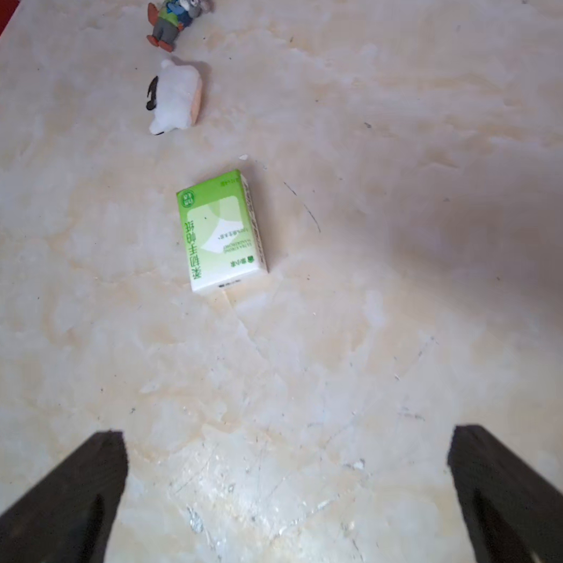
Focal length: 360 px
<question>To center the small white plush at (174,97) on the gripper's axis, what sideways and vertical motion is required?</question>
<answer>Left: 8.8 centimetres and up: 6.3 centimetres.</answer>
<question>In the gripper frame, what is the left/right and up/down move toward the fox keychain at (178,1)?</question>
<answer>Left: 9.4 centimetres and up: 13.2 centimetres.</answer>
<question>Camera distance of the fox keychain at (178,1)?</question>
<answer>Roughly 32.2 centimetres.</answer>
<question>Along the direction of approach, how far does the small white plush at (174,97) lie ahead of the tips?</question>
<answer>Roughly 25.1 centimetres.</answer>
